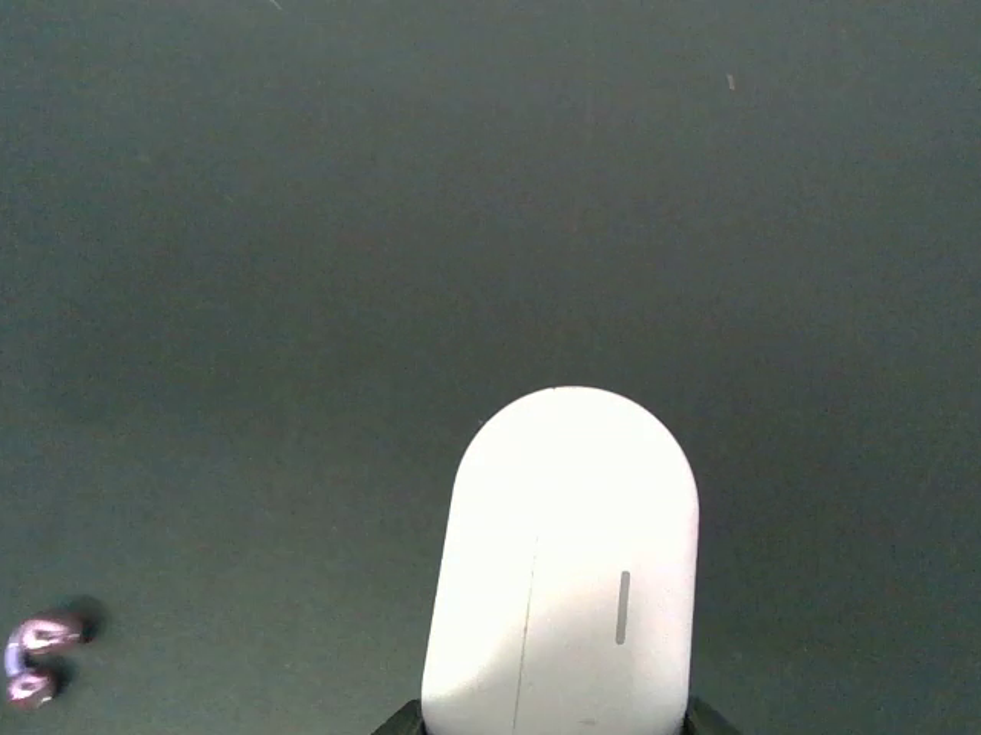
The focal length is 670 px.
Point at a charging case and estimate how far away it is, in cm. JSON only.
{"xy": [557, 659], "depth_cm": 8.9}
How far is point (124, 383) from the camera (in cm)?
26.6
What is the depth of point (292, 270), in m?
0.285
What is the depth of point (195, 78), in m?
0.337
